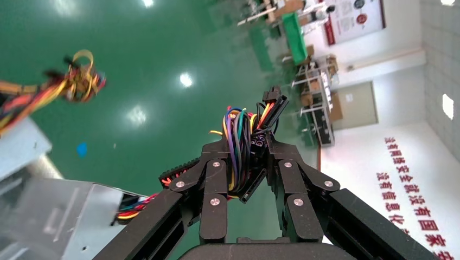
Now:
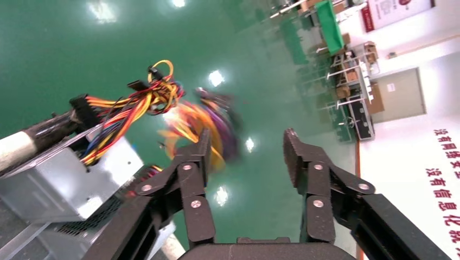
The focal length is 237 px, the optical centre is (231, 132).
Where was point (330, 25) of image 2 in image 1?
[295, 36]
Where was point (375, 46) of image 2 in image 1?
[336, 59]
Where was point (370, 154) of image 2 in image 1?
[330, 159]
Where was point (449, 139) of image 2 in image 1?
[396, 146]
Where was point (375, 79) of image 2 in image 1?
[335, 89]
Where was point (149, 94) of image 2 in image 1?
[64, 82]
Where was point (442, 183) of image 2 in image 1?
[389, 186]
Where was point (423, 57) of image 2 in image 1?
[376, 72]
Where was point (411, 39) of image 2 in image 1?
[366, 55]
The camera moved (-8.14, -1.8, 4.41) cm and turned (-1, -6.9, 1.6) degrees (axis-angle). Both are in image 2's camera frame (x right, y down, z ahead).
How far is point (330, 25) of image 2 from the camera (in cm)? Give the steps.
Same point in image 1: (295, 36)
Lens distortion: small
With the camera's turn undone = (295, 36) rotated by (1, 6.9, -1.6) degrees = (324, 25)
Disparity in x = 324 - 330 = -6 px, too small to triangulate
Depth ≈ 423.5 cm
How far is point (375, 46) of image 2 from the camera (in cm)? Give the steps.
Same point in image 1: (336, 59)
Lens distortion: small
With the camera's turn undone = (336, 59) rotated by (1, 6.9, -1.6) degrees = (371, 46)
Disparity in x = 371 - 375 = -4 px, too small to triangulate
Depth ≈ 508.6 cm
